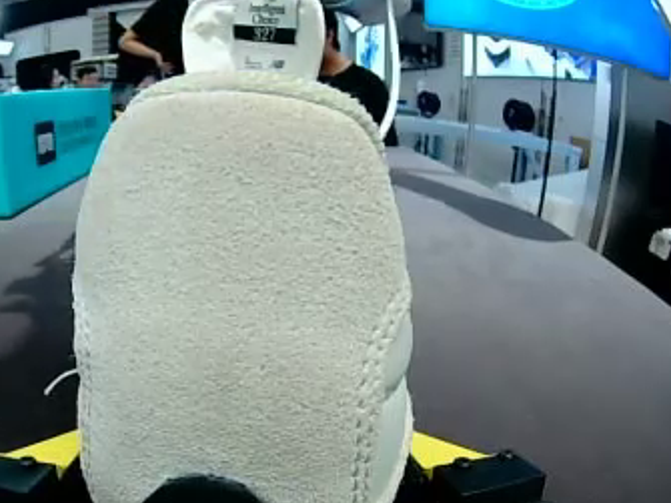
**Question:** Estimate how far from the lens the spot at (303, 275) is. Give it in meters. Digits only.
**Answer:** 0.068

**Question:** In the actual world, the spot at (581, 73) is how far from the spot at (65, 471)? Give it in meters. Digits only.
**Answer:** 3.752

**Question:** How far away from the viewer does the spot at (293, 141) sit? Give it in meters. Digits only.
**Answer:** 0.069

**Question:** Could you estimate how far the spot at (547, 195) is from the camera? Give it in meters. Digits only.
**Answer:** 1.830

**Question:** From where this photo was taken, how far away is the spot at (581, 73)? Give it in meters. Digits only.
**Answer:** 2.795

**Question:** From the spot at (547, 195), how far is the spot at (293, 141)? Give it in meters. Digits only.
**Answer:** 2.055

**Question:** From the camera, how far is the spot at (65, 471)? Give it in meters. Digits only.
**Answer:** 0.069

